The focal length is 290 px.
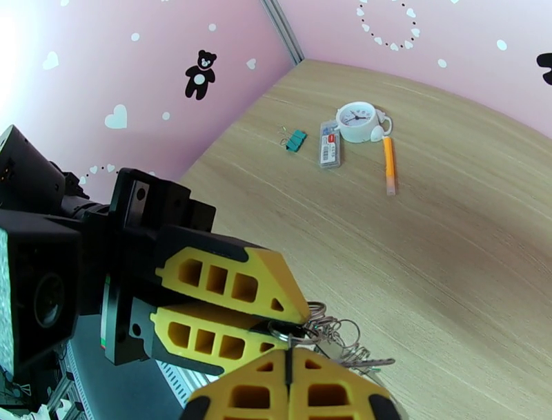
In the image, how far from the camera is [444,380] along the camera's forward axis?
0.296 m

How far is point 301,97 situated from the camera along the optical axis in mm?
731

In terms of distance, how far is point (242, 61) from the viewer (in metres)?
0.793

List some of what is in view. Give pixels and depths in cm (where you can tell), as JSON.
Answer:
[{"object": "keyring", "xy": [330, 333]}, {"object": "keys", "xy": [366, 361]}, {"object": "counter", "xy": [448, 242], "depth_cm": 39.6}]

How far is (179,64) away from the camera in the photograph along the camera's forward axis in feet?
2.215

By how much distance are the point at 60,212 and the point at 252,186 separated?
1.649 feet

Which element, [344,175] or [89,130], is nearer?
[344,175]

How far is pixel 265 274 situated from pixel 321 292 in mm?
358

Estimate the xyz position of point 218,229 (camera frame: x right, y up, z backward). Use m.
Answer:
(-0.143, -0.026, -0.601)

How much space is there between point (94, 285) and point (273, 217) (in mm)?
454

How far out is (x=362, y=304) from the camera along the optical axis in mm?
408

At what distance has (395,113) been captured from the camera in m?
0.573

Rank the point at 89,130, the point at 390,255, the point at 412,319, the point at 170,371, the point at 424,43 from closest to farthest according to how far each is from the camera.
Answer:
the point at 412,319, the point at 390,255, the point at 170,371, the point at 424,43, the point at 89,130

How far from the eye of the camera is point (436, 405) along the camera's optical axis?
0.282 metres

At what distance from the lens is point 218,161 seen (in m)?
0.728

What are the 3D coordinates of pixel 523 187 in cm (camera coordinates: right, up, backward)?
(41.6, 5.2, -37.0)

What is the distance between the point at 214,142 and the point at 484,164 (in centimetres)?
67.6

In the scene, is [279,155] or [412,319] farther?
[279,155]
